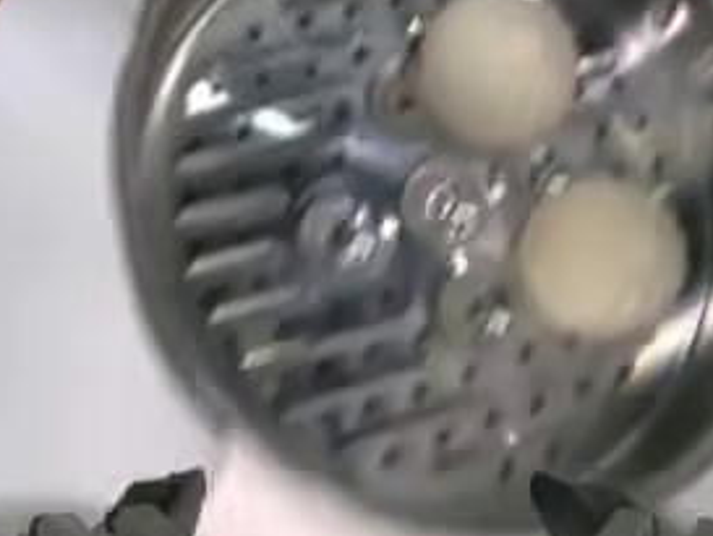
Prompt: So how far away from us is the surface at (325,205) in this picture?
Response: Depth: 0.400 m.

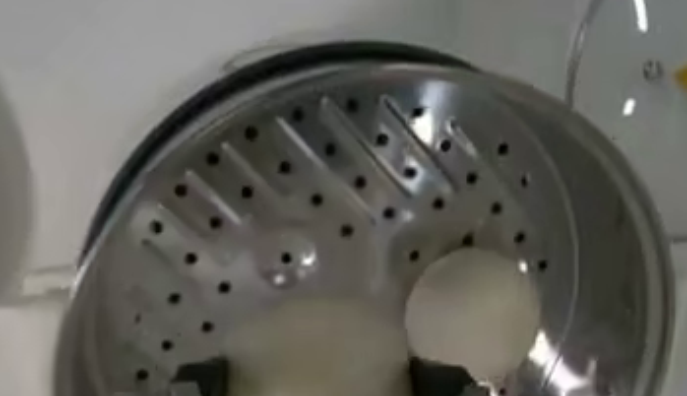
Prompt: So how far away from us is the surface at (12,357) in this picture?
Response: Depth: 0.275 m.

